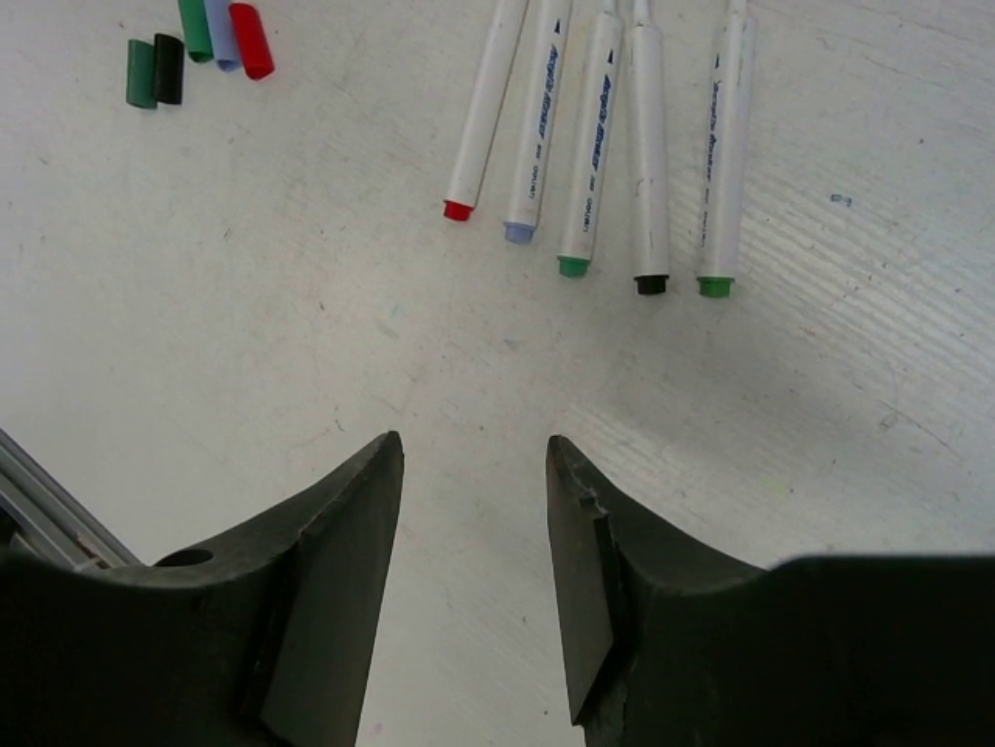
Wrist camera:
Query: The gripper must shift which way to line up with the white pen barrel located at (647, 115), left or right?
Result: right
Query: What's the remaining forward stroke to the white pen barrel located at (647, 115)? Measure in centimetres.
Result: 12.6
